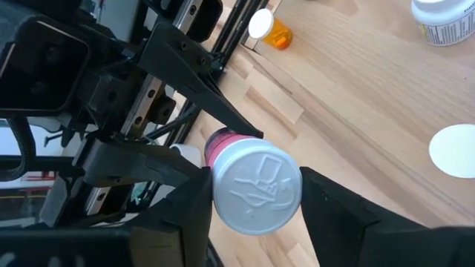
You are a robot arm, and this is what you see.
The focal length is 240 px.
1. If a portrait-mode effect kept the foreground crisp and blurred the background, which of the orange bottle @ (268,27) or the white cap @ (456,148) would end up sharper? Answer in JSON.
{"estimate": "the white cap"}
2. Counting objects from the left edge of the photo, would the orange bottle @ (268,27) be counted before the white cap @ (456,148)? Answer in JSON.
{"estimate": "yes"}
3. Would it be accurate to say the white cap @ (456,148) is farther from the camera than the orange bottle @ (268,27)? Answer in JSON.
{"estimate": "no"}
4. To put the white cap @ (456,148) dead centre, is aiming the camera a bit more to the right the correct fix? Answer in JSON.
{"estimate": "yes"}
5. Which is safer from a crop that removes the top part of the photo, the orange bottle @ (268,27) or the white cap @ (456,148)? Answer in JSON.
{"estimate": "the white cap"}
